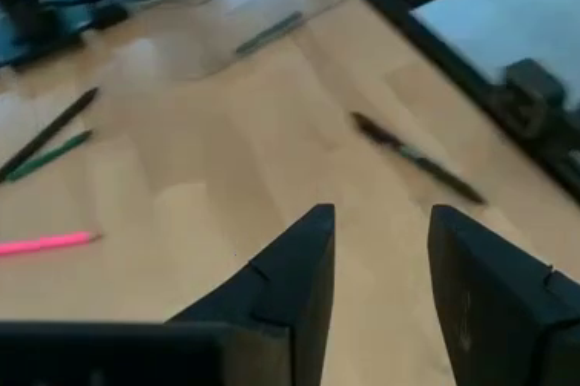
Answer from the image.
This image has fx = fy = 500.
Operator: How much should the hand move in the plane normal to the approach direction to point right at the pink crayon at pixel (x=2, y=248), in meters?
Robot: 0.304 m to the left, then 0.177 m down.
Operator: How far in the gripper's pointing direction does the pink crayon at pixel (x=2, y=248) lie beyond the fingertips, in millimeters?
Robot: 273 mm.
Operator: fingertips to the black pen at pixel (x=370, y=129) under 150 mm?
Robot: No.
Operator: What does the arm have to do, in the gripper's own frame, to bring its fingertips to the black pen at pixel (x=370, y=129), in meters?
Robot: 0.016 m to the right, then 0.081 m down, then 0.318 m forward.
